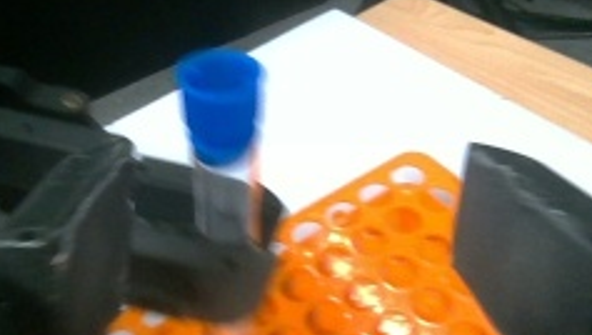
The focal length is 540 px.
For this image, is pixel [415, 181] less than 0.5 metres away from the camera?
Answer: yep
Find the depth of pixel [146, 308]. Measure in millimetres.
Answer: roughly 131 millimetres
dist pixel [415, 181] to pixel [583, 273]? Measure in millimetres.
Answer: roughly 256 millimetres
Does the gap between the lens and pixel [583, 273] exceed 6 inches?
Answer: nope
